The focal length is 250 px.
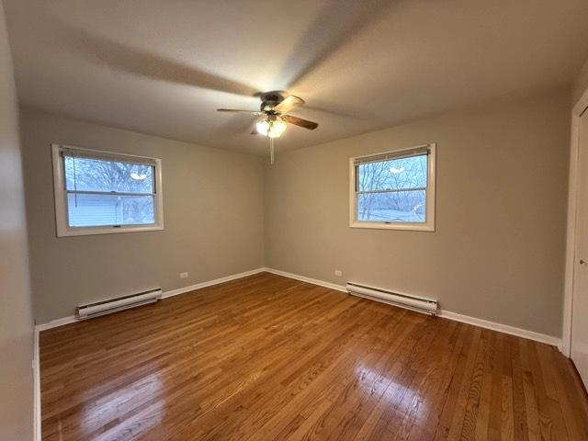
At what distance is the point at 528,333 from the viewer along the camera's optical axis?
2.53 metres

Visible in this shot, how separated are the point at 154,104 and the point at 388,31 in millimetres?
2256

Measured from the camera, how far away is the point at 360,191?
3.79m

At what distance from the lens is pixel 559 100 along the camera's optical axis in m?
2.32

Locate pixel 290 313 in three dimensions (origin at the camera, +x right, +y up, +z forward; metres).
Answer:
(-0.04, -1.19, 3.18)

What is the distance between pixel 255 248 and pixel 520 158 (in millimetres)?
4156

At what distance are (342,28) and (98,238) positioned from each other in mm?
3559

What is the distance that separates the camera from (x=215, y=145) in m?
4.18

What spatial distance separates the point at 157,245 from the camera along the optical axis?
3719 mm

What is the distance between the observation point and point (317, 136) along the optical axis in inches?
148

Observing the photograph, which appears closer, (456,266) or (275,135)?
(275,135)

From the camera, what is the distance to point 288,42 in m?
1.65

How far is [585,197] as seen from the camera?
1.95m

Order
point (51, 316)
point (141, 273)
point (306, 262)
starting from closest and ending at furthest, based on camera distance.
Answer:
point (51, 316) → point (141, 273) → point (306, 262)

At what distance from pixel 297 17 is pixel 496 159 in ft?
8.18

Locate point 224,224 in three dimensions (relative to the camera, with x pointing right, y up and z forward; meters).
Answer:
(-1.26, -0.08, 4.53)

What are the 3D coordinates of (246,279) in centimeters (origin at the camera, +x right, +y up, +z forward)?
(-88, -110, 465)

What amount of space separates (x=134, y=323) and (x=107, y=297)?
2.21ft

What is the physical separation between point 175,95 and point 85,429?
261 centimetres

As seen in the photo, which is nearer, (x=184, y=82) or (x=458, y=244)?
(x=184, y=82)

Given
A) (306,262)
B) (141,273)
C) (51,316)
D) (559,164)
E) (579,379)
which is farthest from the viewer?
(306,262)

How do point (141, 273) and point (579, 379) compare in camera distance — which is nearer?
point (579, 379)

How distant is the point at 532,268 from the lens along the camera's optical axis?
250 centimetres
